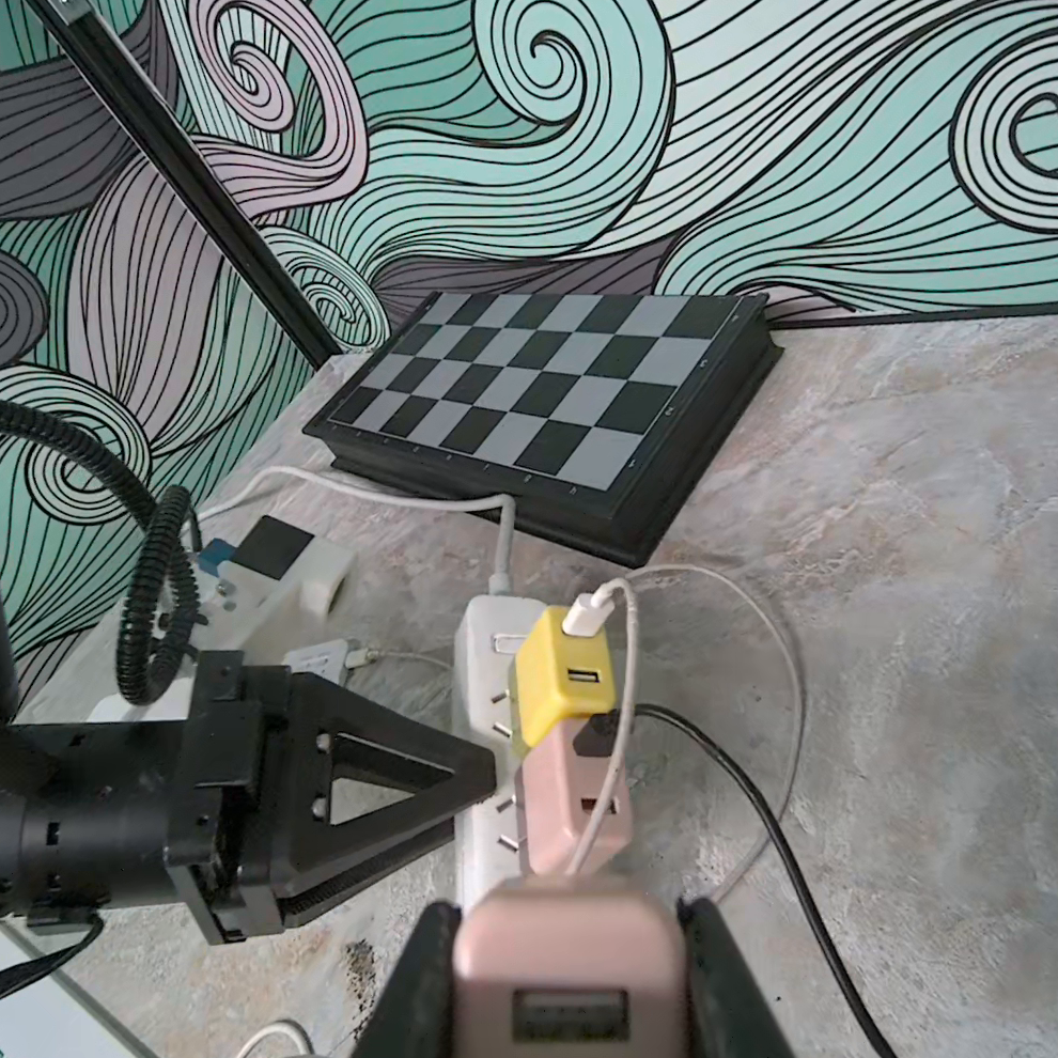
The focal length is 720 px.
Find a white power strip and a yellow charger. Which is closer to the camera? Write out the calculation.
White power strip: pixel (493, 628), depth: about 30.2 cm
Yellow charger: pixel (564, 664), depth: about 25.4 cm
Depths: 25.4 < 30.2
Answer: yellow charger
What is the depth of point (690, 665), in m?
0.352
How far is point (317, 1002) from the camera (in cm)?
32.9
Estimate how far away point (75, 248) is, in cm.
65.8
